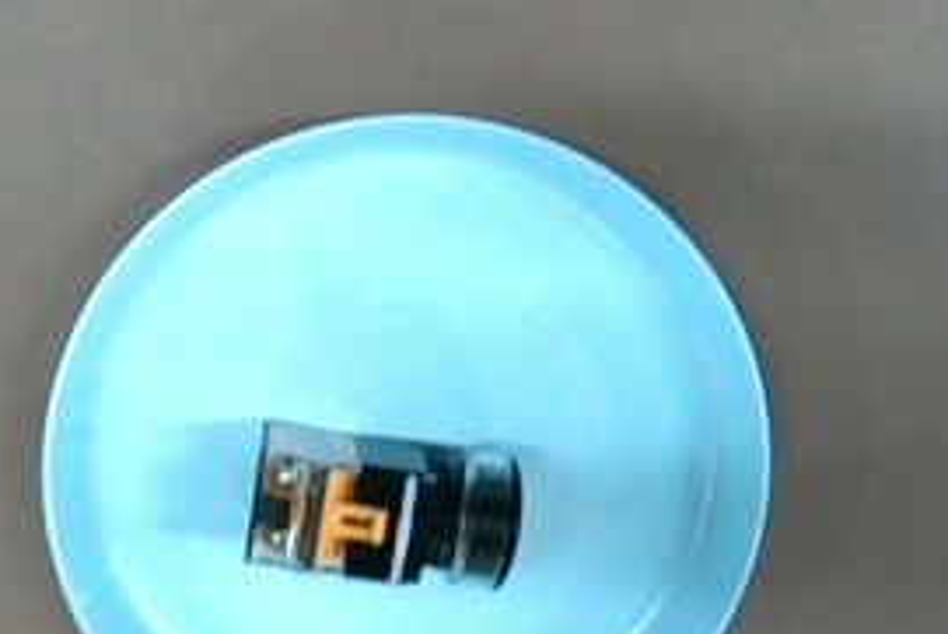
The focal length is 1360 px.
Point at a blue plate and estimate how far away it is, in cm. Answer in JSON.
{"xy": [400, 274], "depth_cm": 35.0}
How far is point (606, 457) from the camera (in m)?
0.363
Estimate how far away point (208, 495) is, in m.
0.361
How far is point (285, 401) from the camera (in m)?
0.357
